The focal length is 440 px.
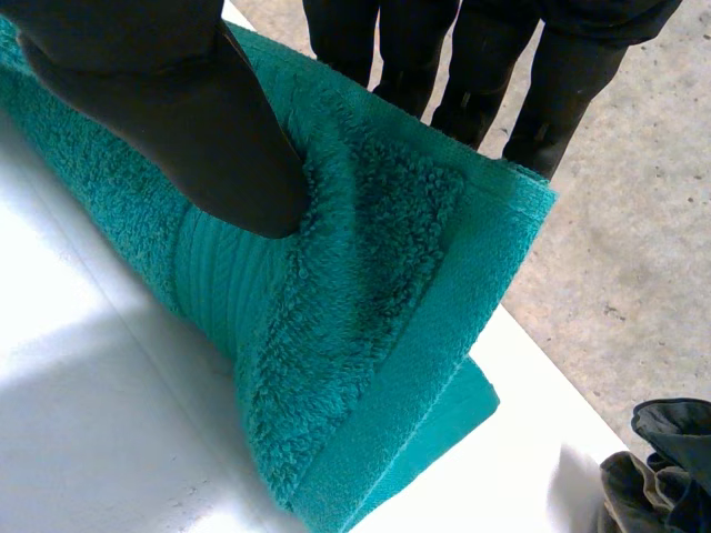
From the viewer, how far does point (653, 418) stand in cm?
33.0

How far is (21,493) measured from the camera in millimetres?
119

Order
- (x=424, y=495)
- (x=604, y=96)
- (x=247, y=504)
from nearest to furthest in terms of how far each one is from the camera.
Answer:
(x=247, y=504), (x=424, y=495), (x=604, y=96)

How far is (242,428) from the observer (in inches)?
7.04

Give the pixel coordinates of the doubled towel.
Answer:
[367, 290]

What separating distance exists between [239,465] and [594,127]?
0.593 m

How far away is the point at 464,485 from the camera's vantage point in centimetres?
25.8

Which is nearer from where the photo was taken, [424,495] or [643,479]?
[424,495]

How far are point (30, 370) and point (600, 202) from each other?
622mm

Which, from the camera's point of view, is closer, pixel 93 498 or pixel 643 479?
pixel 93 498

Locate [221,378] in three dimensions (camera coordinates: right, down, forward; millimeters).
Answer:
(-56, 50, 188)

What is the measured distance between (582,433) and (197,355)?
46.9cm

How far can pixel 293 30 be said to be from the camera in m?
0.727

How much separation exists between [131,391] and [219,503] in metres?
0.051

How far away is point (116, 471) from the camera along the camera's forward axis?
138 millimetres

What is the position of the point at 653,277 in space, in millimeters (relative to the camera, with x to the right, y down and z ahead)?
(389, 18, 559)

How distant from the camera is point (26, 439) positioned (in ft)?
0.421

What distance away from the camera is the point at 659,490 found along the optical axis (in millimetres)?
304
